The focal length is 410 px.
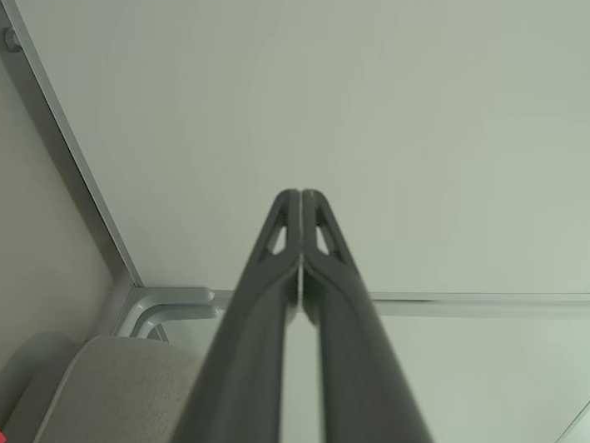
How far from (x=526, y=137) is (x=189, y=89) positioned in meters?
0.506

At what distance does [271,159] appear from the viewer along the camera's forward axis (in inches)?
25.94

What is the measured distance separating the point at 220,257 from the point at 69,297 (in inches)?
11.59

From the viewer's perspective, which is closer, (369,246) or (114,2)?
(114,2)

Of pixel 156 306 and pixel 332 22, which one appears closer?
pixel 332 22

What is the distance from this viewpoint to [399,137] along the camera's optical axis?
613mm

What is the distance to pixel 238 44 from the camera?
0.535 meters

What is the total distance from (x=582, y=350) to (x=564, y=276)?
0.223 m

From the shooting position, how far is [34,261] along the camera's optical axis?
681 mm

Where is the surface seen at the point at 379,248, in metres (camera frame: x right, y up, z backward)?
(0.159, -0.049, -0.774)

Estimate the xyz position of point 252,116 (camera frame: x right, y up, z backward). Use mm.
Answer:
(-65, 163, -608)

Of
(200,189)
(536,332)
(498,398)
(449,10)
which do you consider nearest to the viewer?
(449,10)

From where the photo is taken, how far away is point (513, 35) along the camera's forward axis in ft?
1.621

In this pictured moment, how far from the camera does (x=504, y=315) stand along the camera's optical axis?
2.735 feet

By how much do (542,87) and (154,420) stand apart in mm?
719

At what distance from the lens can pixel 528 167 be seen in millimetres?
624

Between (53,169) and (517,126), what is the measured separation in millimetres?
782

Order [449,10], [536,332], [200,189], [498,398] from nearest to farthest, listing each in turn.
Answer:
1. [449,10]
2. [200,189]
3. [536,332]
4. [498,398]

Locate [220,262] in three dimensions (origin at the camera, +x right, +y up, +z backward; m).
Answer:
(-0.151, -0.082, -0.831)

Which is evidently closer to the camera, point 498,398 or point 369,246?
point 369,246

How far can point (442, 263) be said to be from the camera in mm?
787

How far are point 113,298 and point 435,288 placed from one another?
0.703 meters

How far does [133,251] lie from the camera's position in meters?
0.827
